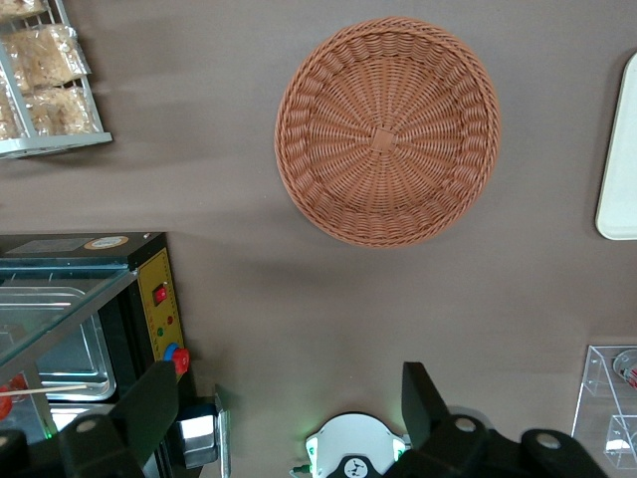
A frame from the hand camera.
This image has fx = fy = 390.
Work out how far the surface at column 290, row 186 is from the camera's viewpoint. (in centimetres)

53.7

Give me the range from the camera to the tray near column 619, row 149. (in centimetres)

53.9

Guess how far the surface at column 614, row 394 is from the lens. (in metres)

0.664

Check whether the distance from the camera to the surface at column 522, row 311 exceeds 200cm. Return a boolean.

false

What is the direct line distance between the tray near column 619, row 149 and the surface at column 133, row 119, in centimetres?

70.2

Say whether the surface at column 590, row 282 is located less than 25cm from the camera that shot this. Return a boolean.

false

